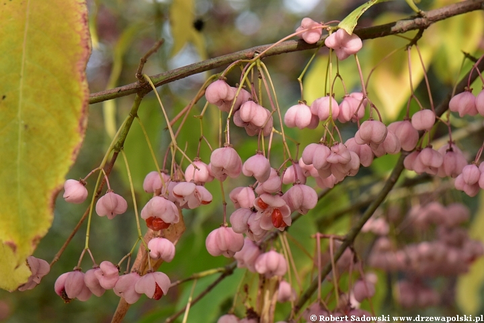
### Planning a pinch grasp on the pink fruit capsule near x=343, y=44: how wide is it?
1.2 centimetres

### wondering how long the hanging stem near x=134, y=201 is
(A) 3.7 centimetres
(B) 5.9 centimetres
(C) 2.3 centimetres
A

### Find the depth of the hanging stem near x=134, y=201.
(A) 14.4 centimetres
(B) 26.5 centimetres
B

